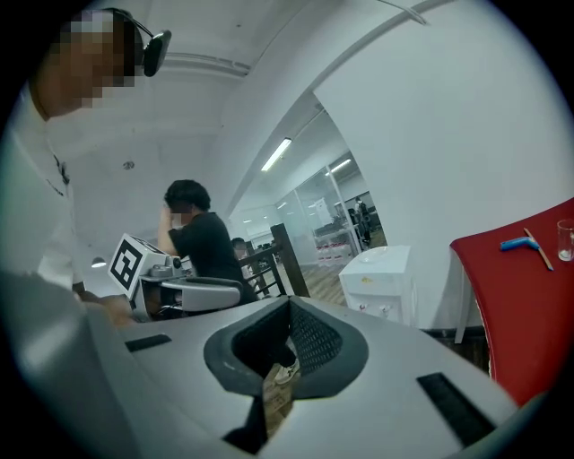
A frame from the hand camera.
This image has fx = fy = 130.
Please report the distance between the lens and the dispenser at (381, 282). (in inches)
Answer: 17.9 in.
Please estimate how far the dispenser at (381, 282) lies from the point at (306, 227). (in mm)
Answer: 3396 mm.
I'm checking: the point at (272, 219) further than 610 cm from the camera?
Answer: No.
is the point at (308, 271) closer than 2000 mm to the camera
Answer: No.
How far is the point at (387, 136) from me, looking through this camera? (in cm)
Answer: 60.2 cm.
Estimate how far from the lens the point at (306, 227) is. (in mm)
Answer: 3833 mm.
